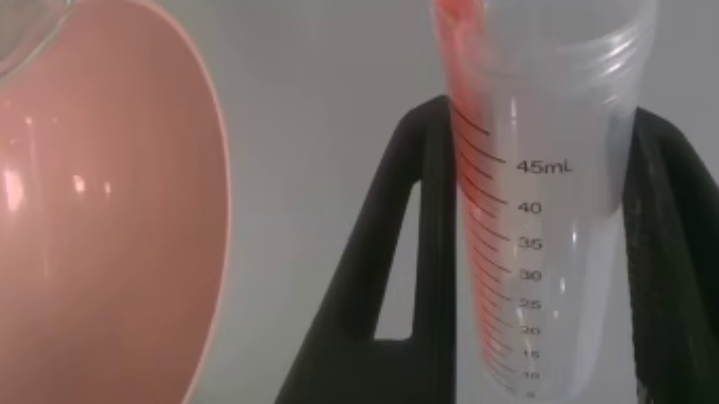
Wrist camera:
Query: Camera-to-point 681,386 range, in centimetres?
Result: 7.3 centimeters
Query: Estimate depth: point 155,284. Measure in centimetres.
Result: 26.8 centimeters
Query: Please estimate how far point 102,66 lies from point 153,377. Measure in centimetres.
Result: 10.5 centimeters
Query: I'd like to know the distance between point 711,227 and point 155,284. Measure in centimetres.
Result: 22.0 centimeters
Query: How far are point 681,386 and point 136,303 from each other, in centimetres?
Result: 22.4 centimeters
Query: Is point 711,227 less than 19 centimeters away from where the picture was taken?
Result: yes
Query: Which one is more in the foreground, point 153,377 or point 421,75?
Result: point 153,377
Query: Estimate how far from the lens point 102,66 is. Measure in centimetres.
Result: 23.6 centimeters
